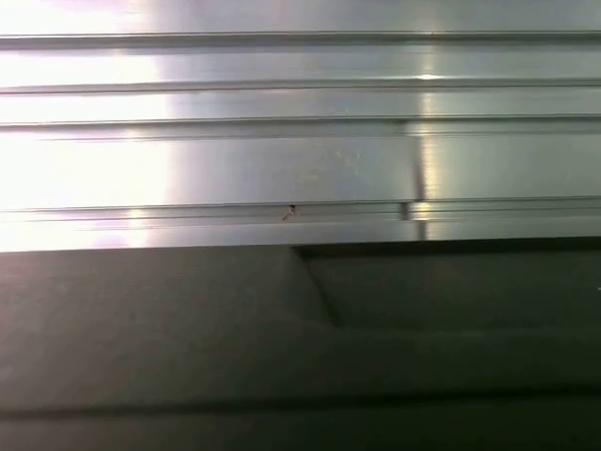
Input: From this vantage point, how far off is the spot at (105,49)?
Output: Estimated at 17.9 centimeters.
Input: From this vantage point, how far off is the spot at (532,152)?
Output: Estimated at 19.3 centimeters.
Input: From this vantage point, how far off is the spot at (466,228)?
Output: Estimated at 19.7 centimeters.
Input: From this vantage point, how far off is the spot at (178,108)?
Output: Estimated at 18.0 centimeters.
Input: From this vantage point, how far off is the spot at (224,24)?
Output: Estimated at 17.7 centimeters.
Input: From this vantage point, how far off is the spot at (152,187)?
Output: Estimated at 19.0 centimeters.
